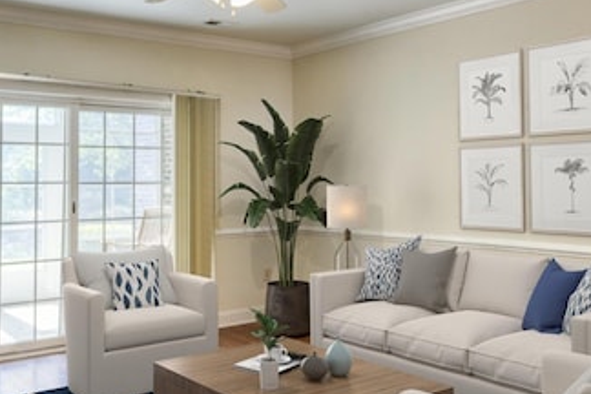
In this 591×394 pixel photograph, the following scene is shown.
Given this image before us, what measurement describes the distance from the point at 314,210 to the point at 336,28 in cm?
158

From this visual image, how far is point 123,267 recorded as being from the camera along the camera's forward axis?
15.2ft

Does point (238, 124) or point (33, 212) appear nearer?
point (33, 212)

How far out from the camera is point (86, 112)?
5538 millimetres

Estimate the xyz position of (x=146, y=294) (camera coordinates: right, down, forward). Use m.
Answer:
(-1.00, 0.65, 4.65)

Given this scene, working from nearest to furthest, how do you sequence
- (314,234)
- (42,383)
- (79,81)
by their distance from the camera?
(42,383), (79,81), (314,234)

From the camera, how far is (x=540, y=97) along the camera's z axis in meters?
4.54

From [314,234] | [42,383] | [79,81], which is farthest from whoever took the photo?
[314,234]

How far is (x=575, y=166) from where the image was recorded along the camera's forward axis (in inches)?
172

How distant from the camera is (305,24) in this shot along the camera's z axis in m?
5.66

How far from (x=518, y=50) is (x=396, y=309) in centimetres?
195

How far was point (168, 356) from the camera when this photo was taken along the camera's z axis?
440 cm

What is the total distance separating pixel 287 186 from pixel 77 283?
2.14 metres

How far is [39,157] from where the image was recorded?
533cm

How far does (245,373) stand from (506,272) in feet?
6.28

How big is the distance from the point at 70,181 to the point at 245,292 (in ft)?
6.35

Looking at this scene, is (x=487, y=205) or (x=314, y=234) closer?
(x=487, y=205)

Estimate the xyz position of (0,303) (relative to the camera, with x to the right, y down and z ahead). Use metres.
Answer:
(-2.21, 0.79, 5.19)

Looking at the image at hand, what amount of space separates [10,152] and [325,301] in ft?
8.65

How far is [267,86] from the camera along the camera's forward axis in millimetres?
6499

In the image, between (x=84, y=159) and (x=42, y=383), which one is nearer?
(x=42, y=383)

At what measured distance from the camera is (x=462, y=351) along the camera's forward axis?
3764 mm

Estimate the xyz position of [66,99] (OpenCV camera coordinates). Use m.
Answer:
(-1.83, -0.78, 5.41)
